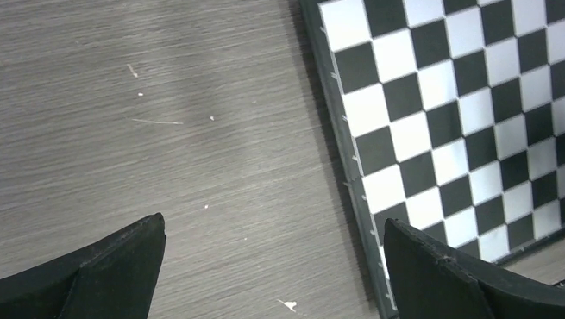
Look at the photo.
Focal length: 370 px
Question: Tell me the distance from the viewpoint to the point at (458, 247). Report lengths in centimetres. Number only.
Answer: 37.0

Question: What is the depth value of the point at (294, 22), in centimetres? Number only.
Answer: 30.5

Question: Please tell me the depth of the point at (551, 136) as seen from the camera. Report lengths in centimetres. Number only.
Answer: 38.0

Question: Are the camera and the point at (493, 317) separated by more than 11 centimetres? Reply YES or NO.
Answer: NO

